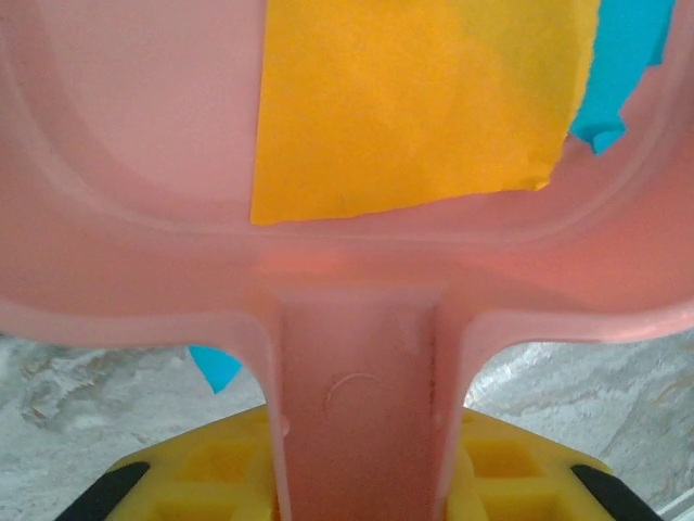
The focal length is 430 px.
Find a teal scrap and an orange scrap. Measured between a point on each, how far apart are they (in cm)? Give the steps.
Teal scrap: at (630, 66), depth ≈ 7.6 cm
Orange scrap: at (411, 99), depth ≈ 7.9 cm
Difference in the image plane ≈ 4.0 cm
Depth difference = 7.9 - 7.6 = 0.3 cm
Straight-line distance = sqrt(difference in the image plane^2 + depth difference^2) = sqrt(4.0^2 + 0.3^2) = 4.0 cm
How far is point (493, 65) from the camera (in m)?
0.076
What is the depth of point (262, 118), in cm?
7.9
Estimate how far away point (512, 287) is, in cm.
6.3
